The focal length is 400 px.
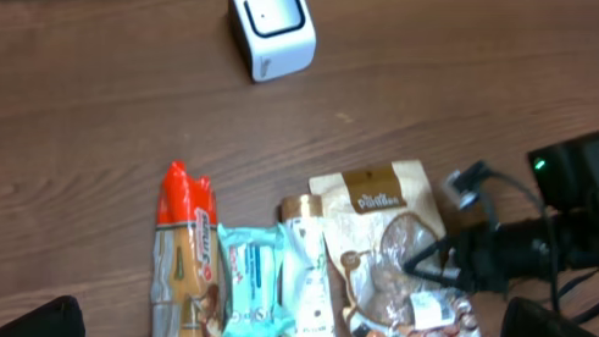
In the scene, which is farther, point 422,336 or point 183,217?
point 422,336

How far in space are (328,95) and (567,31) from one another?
0.459m

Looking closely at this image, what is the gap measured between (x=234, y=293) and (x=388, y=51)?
0.410m

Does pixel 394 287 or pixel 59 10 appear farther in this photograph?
pixel 59 10

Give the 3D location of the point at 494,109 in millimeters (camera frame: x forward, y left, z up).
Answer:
(601, -291, 88)

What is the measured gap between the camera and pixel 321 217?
447mm

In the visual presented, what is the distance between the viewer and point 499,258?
1.316ft

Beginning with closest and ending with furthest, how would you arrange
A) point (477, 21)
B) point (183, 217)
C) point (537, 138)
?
point (183, 217) → point (537, 138) → point (477, 21)

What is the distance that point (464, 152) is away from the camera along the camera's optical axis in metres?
0.565

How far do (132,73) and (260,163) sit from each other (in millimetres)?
203

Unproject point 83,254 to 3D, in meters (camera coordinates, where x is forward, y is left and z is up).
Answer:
(0.422, 0.237, -0.094)

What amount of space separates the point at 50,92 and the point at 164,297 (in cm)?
29.5

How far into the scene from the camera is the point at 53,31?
19.91 inches

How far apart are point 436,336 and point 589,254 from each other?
0.194 m

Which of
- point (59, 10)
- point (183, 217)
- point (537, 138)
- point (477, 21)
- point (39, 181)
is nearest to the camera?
point (183, 217)

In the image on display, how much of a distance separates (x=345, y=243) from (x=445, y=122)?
0.238 metres

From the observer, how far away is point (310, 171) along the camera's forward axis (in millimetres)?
509

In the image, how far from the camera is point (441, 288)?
0.489 meters

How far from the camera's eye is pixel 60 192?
1.443 feet

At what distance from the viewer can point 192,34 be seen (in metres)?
0.544

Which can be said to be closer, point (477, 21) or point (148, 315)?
point (148, 315)

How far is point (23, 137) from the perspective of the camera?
1.486ft

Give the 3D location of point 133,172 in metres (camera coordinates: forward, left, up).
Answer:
(0.464, 0.197, -0.005)
